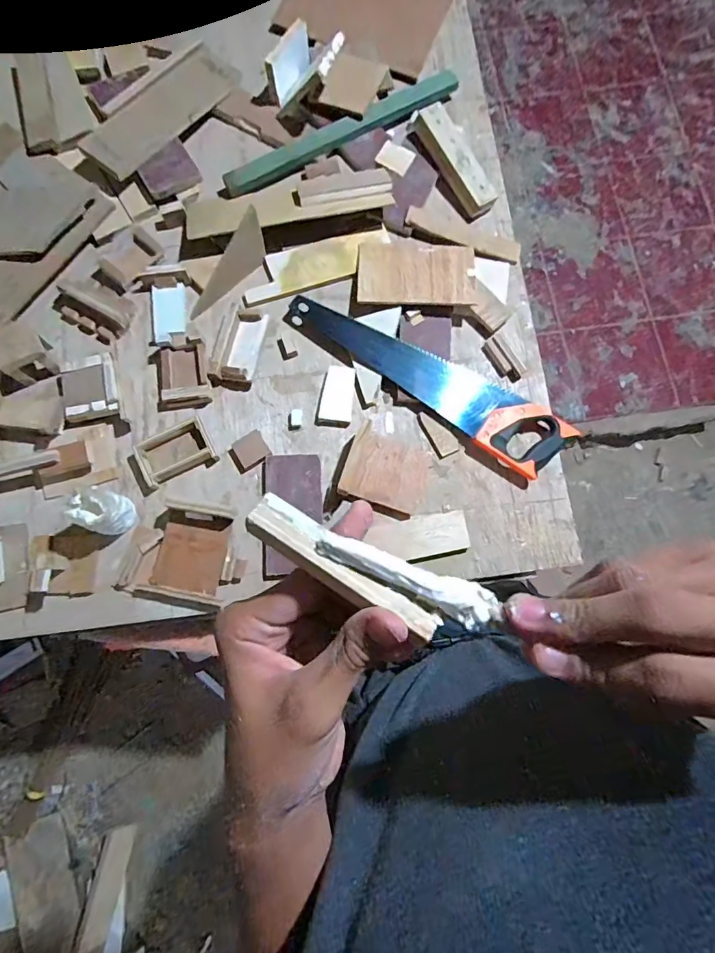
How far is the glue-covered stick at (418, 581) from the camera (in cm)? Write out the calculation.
Edge pixels: (327, 533), (503, 622)
Real size ≈ 8.6 cm
Size in the image = √((503 - 327)² + (622 - 533)²) = 197 px
Focal length ≈ 470 px
Distance = focal length · real size / size in the image = 470 · 8.6 / 197 = 20.5 cm
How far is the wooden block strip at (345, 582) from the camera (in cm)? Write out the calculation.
Edge pixels: (253, 508), (433, 636)
Real size ≈ 9.8 cm
Size in the image = √((433 - 253)² + (636 - 508)²) = 221 px
Distance = focal length · real size / size in the image = 470 · 9.8 / 221 = 20.8 cm
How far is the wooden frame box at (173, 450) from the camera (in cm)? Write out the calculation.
Edge pixels: (134, 474), (209, 439)
Real size ≈ 13.4 cm
Size in the image = √((209 - 134)² + (474 - 439)²) = 83 px
Distance = focal length · real size / size in the image = 470 · 13.4 / 83 = 75.9 cm
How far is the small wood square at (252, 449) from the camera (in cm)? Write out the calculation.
Edge pixels: (234, 462), (266, 443)
Real size ≈ 6.3 cm
Size in the image = √((266 - 234)² + (462 - 443)²) = 37 px
Distance = focal length · real size / size in the image = 470 · 6.3 / 37 = 80.0 cm
